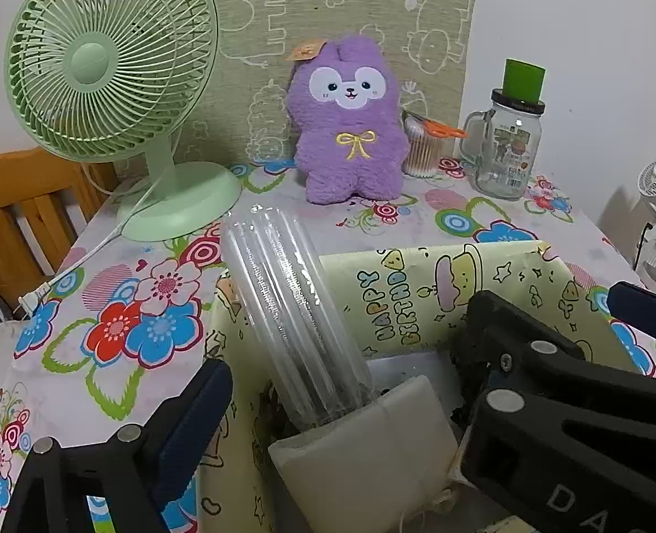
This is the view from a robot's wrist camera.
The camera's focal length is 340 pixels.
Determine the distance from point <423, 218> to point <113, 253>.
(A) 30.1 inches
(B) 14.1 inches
B
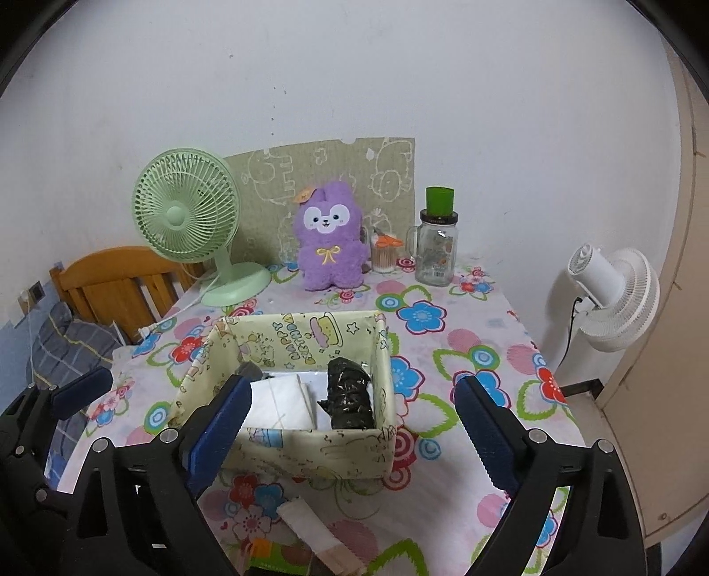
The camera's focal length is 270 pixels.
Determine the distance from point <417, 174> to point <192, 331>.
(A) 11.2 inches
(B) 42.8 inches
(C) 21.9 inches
C
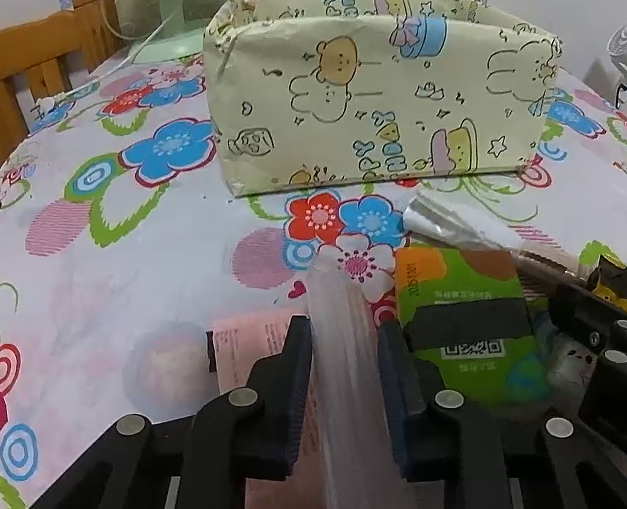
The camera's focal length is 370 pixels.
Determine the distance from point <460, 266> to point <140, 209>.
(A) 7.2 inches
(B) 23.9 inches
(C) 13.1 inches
A
